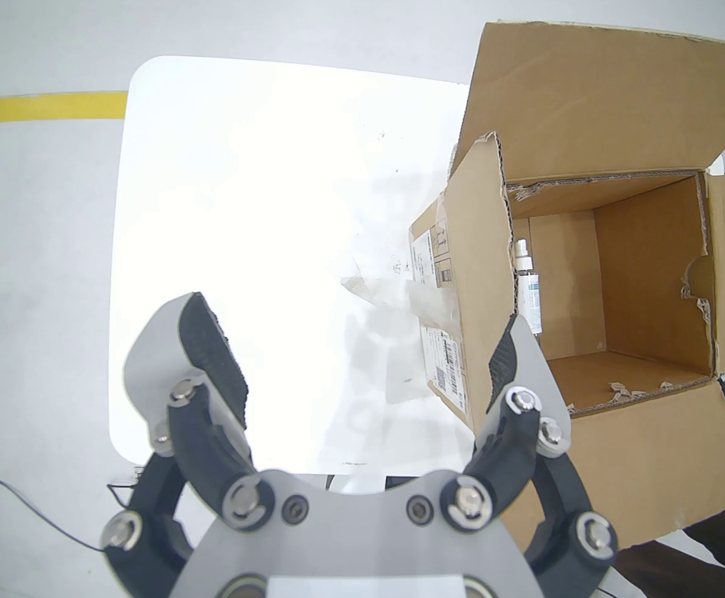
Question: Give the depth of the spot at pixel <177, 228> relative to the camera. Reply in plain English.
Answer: Measured from the camera, the spot at pixel <177, 228> is 40.4 cm away.

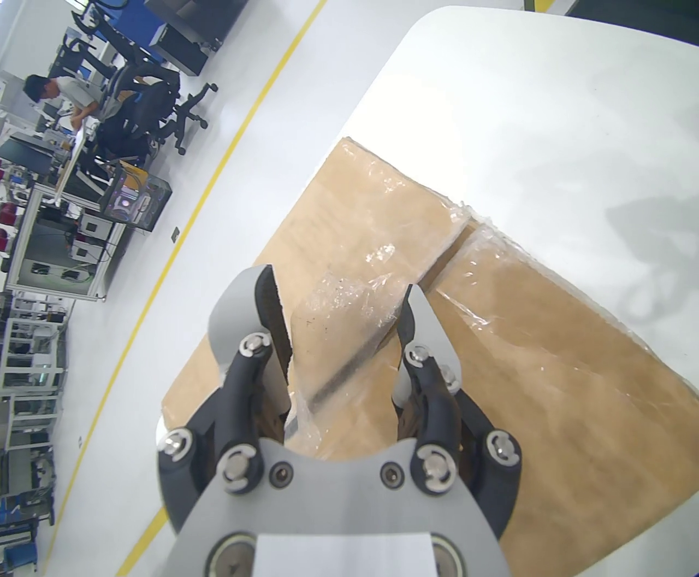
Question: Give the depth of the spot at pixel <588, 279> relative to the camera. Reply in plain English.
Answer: Measured from the camera, the spot at pixel <588, 279> is 21.7 cm away.

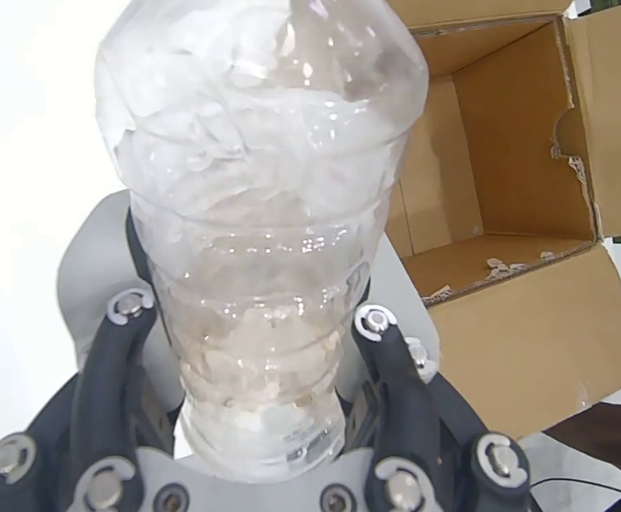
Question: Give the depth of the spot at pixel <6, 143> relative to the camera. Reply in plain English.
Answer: Measured from the camera, the spot at pixel <6, 143> is 35.7 cm away.

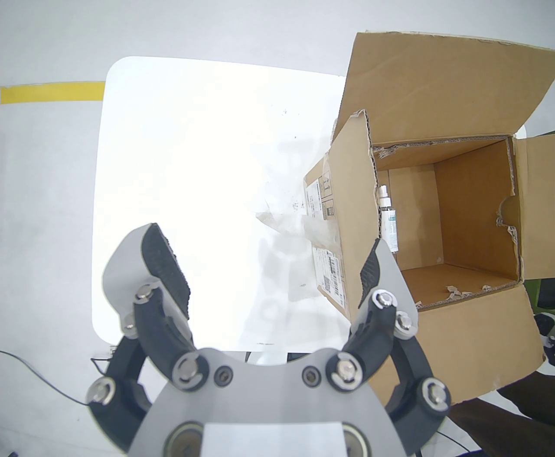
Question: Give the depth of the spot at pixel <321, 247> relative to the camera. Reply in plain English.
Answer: Measured from the camera, the spot at pixel <321, 247> is 35.2 cm away.

